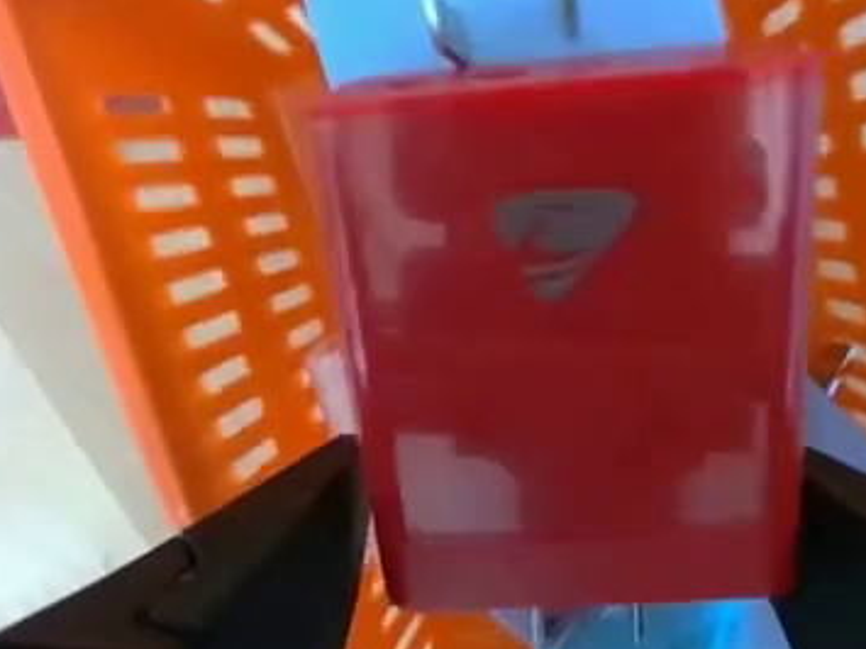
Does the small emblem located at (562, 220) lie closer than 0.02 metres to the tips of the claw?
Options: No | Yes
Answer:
No
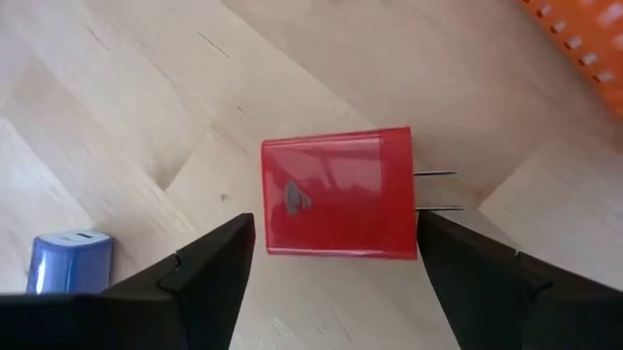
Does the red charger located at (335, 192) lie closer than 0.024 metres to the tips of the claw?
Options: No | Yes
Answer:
Yes
